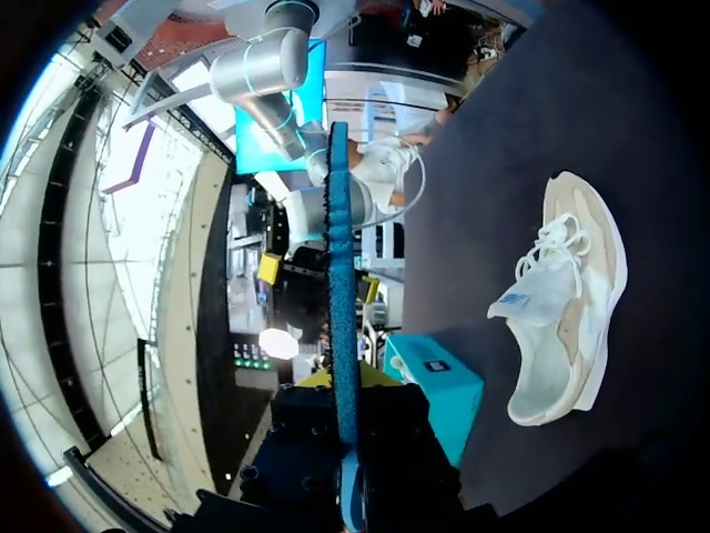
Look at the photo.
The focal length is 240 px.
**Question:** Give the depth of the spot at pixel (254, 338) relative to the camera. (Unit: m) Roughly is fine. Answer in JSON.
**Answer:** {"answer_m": 5.9}

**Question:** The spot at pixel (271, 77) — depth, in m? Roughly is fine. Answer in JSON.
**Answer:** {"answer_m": 0.3}

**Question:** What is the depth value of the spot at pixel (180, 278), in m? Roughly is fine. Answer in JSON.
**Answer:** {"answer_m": 4.4}

